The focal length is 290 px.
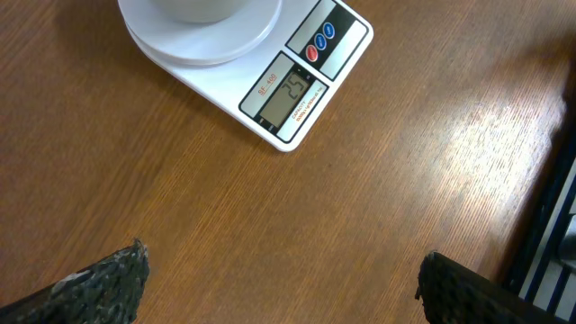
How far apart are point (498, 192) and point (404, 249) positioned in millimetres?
112

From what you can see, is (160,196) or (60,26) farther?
(60,26)

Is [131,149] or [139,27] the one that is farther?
[131,149]

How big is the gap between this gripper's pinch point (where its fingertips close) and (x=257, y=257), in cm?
17.2

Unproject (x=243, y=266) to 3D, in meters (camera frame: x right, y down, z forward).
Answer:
(-0.040, 0.092, 0.256)

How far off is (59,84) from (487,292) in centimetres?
34.9

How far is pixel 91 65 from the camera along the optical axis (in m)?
0.28

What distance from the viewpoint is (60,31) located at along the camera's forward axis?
281 mm

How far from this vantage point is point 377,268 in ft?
0.86

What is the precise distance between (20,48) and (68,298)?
0.33 metres

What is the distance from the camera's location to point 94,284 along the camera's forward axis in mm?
71

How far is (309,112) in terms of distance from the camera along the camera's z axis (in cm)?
26.5

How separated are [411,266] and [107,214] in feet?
0.91

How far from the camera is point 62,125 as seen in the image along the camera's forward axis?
0.874 ft

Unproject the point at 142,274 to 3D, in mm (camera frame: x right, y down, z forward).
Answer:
(-47, 37, 94)

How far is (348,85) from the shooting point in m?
0.29

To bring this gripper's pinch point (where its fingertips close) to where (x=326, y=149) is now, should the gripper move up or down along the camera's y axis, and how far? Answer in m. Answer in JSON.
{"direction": "up", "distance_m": 0.045}

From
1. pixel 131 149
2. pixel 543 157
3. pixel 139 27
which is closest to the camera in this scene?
pixel 139 27

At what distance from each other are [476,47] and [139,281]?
0.36 meters

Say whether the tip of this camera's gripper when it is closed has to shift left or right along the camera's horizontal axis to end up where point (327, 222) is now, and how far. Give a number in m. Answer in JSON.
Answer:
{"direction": "right", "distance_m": 0.036}

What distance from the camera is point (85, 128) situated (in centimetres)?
26.7

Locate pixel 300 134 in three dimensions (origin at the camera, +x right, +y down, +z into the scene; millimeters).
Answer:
(10, -25, 262)

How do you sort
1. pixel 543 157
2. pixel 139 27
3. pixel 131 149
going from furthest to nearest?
pixel 543 157 → pixel 131 149 → pixel 139 27

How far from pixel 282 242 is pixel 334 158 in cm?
9.1

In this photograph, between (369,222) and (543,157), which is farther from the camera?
(543,157)

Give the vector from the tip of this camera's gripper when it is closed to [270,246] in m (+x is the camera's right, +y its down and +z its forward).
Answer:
(-0.015, 0.041, 0.165)

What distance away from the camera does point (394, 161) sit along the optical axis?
280 mm
